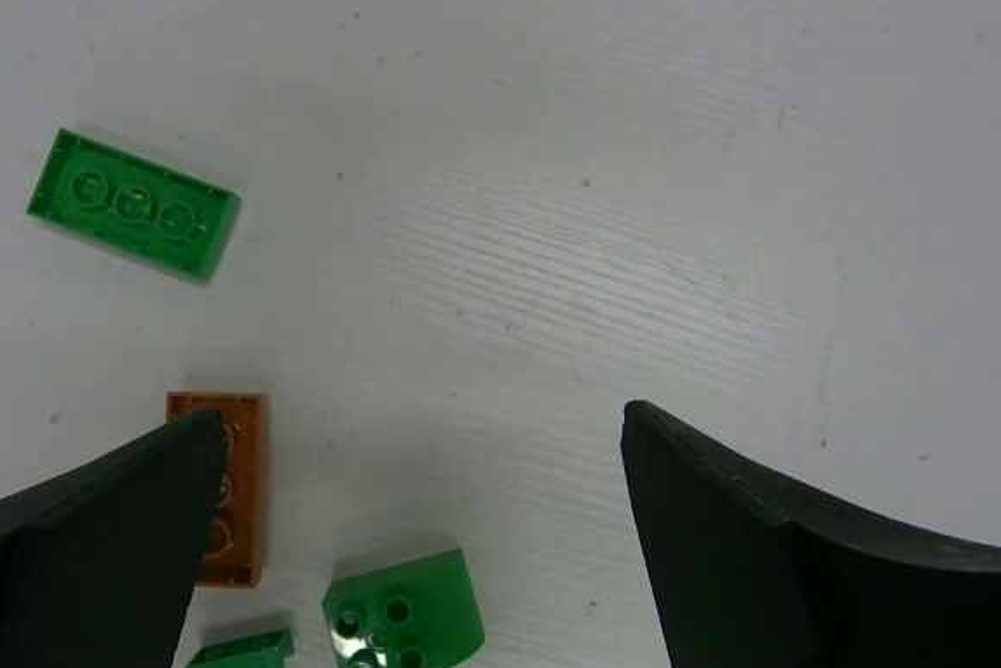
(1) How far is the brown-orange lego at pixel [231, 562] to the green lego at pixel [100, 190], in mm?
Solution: 133
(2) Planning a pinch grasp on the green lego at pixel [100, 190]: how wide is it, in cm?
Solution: 3.1
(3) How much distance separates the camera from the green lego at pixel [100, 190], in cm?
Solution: 23.4
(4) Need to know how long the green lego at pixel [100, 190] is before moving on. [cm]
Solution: 6.4
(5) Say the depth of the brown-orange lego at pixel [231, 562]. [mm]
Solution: 227
